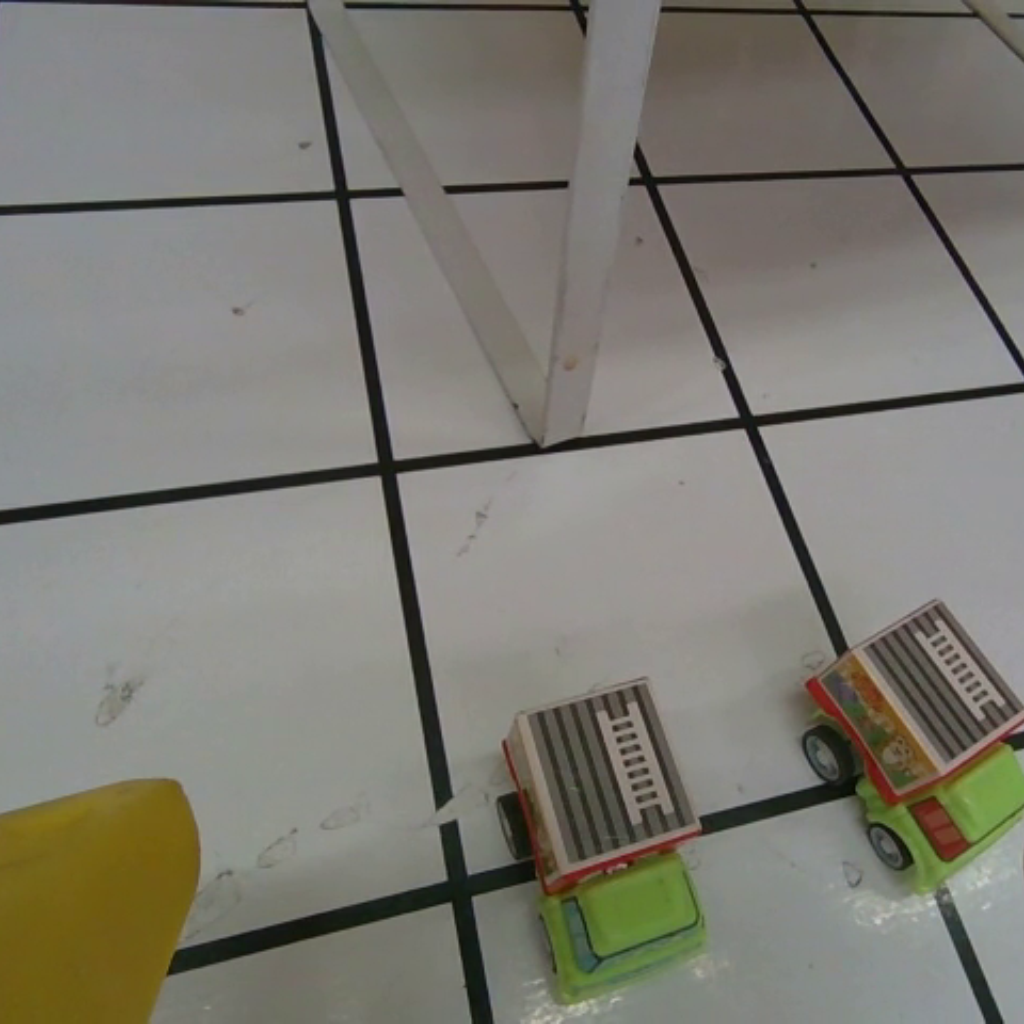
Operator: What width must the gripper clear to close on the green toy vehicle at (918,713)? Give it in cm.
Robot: 3.9 centimetres
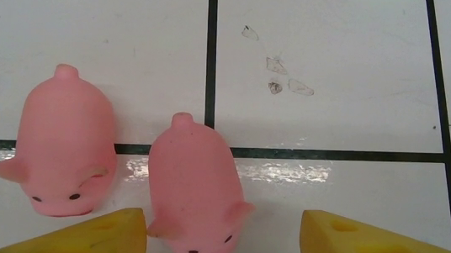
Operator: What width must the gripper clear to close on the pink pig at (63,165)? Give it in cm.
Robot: 3.6 centimetres
